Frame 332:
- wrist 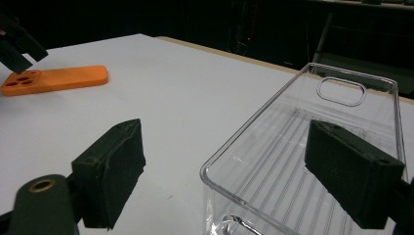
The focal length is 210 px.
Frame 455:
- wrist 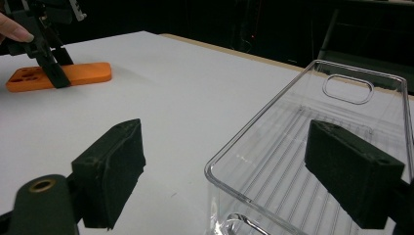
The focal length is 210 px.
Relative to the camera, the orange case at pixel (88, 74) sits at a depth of 14.6 in.
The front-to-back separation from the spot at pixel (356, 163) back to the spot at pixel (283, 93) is 5.2 in.
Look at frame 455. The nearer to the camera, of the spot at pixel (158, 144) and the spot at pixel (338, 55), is the spot at pixel (158, 144).
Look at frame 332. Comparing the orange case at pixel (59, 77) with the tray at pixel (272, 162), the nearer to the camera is the tray.
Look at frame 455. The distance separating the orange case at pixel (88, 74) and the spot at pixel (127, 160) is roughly 14.0 in.
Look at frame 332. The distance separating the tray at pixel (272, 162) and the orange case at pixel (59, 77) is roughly 14.6 in.
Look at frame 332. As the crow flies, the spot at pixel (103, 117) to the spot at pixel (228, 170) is 8.3 in.
